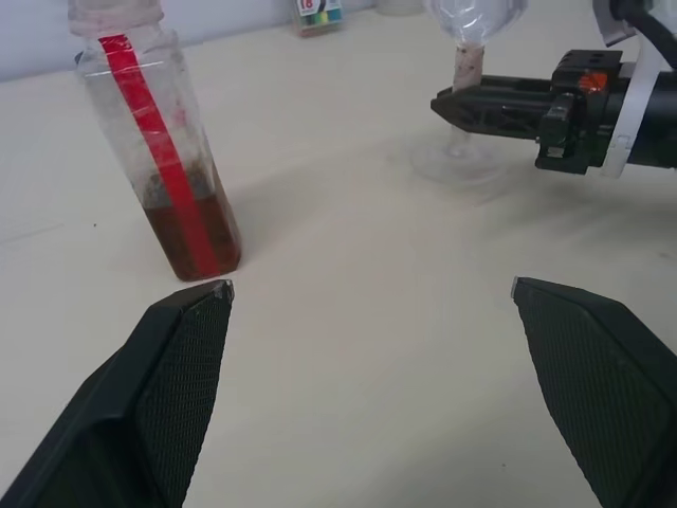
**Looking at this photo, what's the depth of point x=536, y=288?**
0.093 m

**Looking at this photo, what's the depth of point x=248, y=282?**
0.262 m

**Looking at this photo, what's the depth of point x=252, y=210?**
0.312 m

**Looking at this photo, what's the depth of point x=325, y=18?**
0.585 m

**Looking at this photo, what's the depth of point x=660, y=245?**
0.252 m

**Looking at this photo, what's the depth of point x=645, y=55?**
0.199 m

